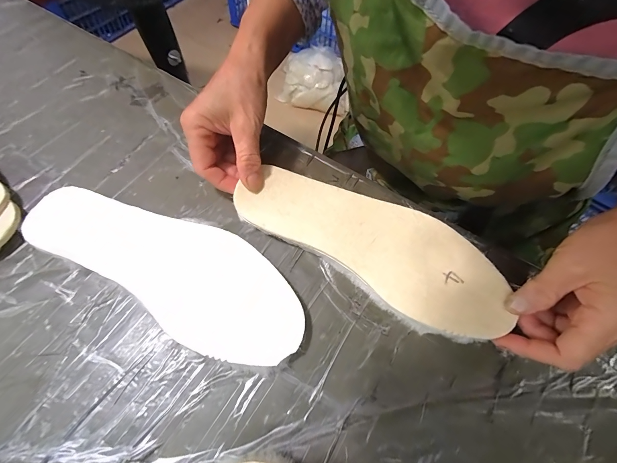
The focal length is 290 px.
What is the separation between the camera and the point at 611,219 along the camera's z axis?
198mm

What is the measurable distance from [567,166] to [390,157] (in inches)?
5.81

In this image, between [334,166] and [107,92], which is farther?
[107,92]

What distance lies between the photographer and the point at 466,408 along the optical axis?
220 millimetres

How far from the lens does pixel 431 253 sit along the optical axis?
0.819 feet

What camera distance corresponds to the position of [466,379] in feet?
0.75

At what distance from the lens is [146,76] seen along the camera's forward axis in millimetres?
353

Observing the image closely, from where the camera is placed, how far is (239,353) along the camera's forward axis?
0.696 ft

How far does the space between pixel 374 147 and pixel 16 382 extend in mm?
366

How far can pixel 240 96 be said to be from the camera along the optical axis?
0.24 meters

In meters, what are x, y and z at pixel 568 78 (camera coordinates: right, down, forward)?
(0.130, -0.077, 0.145)

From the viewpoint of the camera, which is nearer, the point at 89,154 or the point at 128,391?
the point at 128,391

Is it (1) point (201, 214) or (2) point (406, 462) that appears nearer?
(2) point (406, 462)

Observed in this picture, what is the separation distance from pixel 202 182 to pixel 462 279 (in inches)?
10.28

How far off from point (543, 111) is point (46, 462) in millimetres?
381

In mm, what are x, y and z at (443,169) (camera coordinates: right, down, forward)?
(110, -51, 235)

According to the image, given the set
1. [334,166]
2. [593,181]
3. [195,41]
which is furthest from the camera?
[195,41]

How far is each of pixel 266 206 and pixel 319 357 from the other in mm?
137

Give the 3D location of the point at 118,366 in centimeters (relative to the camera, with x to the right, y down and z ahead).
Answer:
(-14.5, 10.4, 22.1)

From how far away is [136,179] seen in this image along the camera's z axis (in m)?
0.29

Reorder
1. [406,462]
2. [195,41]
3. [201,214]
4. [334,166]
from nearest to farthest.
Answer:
[406,462]
[201,214]
[334,166]
[195,41]

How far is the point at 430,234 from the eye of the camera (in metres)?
0.26

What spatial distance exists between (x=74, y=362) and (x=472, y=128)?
1.114 feet
